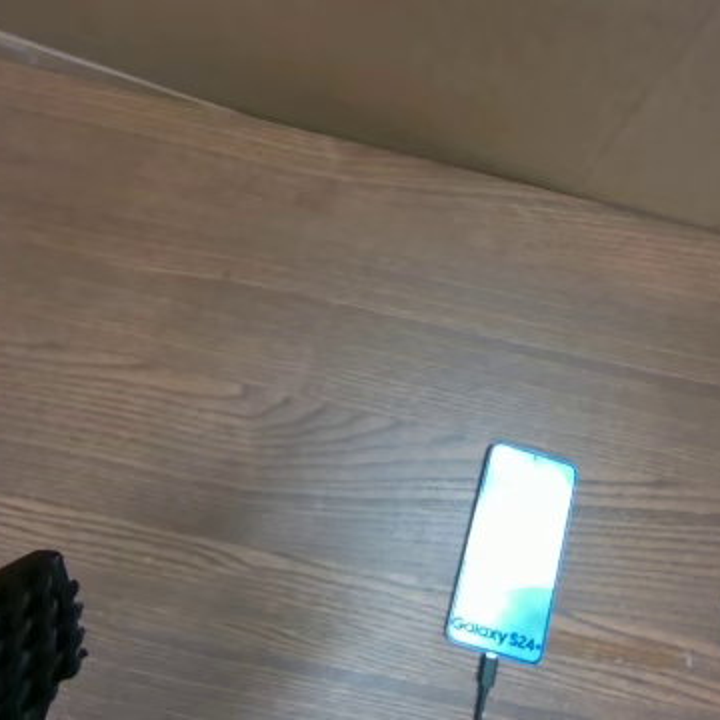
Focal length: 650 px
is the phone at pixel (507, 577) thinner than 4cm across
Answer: No
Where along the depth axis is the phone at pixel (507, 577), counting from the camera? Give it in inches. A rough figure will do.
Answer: Approx. 20in
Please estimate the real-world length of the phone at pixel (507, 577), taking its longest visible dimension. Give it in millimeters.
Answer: Approx. 155mm
